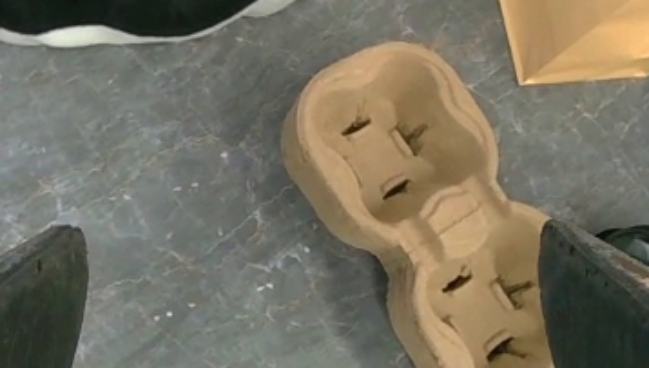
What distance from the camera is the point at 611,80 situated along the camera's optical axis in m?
0.574

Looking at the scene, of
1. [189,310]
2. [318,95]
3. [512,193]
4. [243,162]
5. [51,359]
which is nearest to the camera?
[51,359]

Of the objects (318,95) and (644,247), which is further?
(644,247)

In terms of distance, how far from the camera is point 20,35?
44.3 centimetres

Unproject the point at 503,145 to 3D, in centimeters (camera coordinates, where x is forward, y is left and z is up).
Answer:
(53.6, -12.2, 2.6)

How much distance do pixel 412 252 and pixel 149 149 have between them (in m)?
0.170

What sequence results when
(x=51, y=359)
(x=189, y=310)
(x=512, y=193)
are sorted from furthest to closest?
(x=512, y=193) → (x=189, y=310) → (x=51, y=359)

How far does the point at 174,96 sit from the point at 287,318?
0.151 metres

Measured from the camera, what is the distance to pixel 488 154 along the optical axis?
44.4 centimetres

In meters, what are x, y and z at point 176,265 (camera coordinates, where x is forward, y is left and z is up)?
(0.458, 0.086, -0.047)

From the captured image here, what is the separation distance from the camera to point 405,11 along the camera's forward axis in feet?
1.777

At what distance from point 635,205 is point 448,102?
191 mm

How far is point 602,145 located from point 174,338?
32.4cm

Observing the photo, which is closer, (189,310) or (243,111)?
(189,310)

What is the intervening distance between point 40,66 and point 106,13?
60mm

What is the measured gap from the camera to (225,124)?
487 mm

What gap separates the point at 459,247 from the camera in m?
0.424

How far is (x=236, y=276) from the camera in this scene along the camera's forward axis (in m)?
0.466

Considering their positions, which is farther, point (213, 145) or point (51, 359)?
point (213, 145)

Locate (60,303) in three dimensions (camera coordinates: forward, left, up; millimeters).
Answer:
(133, 45, -20)

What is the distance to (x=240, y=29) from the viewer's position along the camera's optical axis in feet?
1.657

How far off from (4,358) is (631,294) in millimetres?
86

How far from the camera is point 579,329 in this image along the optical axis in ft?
0.415
